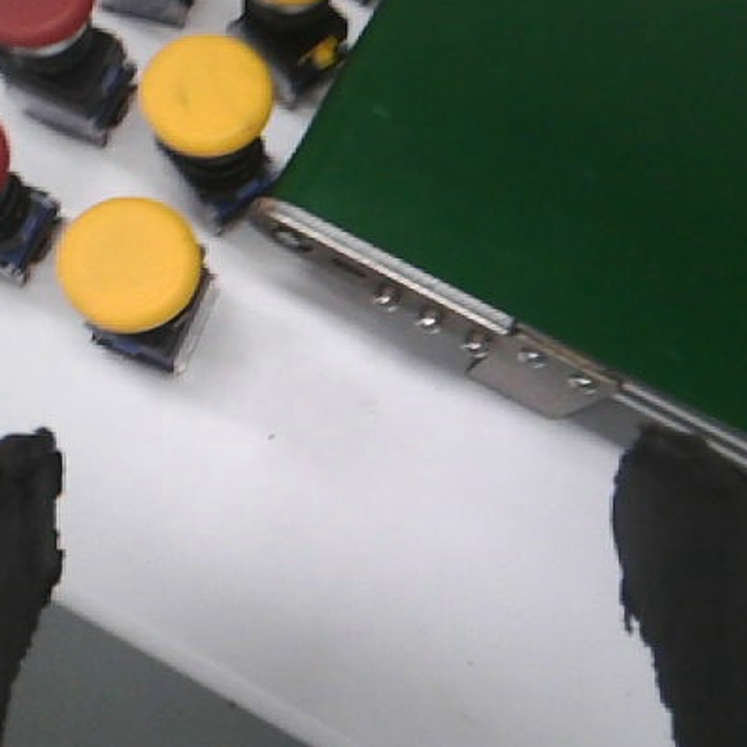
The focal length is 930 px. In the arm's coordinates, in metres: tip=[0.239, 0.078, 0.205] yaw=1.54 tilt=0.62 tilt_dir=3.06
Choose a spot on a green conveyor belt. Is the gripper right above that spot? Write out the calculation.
Green conveyor belt: pixel (655, 142)
Spot straight below the gripper: (298, 536)
Gap right in the picture: about 0.098 m
Gap up in the picture: about 0.116 m
Picture right, in the arm's axes = (cos(yaw), sin(yaw)) = (cos(1.54), sin(1.54)) = (0.031, 1.000)
Picture up, in the arm's axes = (-sin(yaw), cos(yaw)) = (-1.000, 0.031)
Move = gap right * picture right + gap up * picture up = 0.098 * (0.031, 1.000) + 0.116 * (-1.000, 0.031) = (-0.113, 0.102) m
New position = tip + move = (0.239, 0.078) + (-0.113, 0.102) = (0.126, 0.180) m
Length of the move = sqrt((-0.113)^2 + 0.102^2) = 0.152 m
Lined up (within 0.02 m)? 0.152 >= 0.02, so no
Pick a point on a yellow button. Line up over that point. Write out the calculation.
Yellow button: pixel (131, 251)
Spot straight below the gripper: (298, 536)
Gap right in the picture: about -0.050 m
Gap up in the picture: about 0.072 m
Picture right, in the arm's axes = (cos(yaw), sin(yaw)) = (cos(1.54), sin(1.54)) = (0.031, 1.000)
Picture up, in the arm's axes = (-sin(yaw), cos(yaw)) = (-1.000, 0.031)
Move = gap right * picture right + gap up * picture up = -0.050 * (0.031, 1.000) + 0.072 * (-1.000, 0.031) = (-0.074, -0.048) m
New position = tip + move = (0.239, 0.078) + (-0.074, -0.048) = (0.165, 0.030) m
Length of the move = sqrt((-0.074)^2 + (-0.048)^2) = 0.088 m
Lined up to begin with (within 0.02 m)? 0.088 >= 0.02, so no
